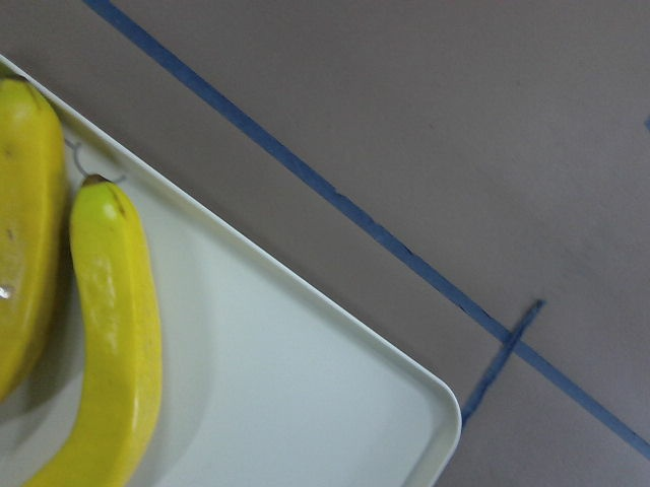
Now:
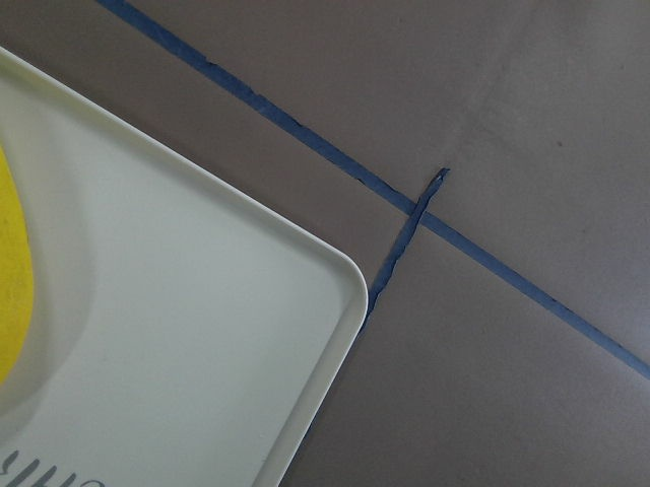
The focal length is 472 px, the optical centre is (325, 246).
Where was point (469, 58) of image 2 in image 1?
[572, 196]
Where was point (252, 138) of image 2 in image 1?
[367, 264]
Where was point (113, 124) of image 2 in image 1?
[250, 248]
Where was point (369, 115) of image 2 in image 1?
[475, 246]
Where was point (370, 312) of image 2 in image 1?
[458, 436]
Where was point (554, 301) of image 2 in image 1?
[633, 436]
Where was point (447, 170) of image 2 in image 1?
[543, 302]
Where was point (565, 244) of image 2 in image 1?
[649, 379]
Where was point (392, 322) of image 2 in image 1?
[478, 446]
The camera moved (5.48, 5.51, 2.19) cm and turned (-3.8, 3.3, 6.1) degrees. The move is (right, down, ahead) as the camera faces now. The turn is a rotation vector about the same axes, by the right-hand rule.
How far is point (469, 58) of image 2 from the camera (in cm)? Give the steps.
In image 1: (572, 196)
Lens distortion: small
Without the rotation = (572, 196) rotated by (3.8, -3.3, -6.1) degrees = (533, 142)
Parallax in y = 142 - 58 = 84 px
Pixels from centre = 142 - 246 = -104 px
Depth = (focal length × move down - pixels from centre × move ahead) / parallax = (472 × 5.51 - (-104) × 2.19) / 84 = (2600.72 - (-227.76)) / 84 = 2828.48 / 84 = 33.7 cm
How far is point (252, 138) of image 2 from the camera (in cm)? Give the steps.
In image 1: (367, 264)
Lens distortion: small
Without the rotation = (367, 264) rotated by (3.8, -3.3, -6.1) degrees = (340, 230)
Parallax in y = 230 - 138 = 92 px
Pixels from centre = 230 - 246 = -16 px
Depth = (focal length × move down - pixels from centre × move ahead) / parallax = (472 × 5.51 - (-16) × 2.19) / 92 = (2600.72 - (-35.04)) / 92 = 2635.76 / 92 = 28.6 cm
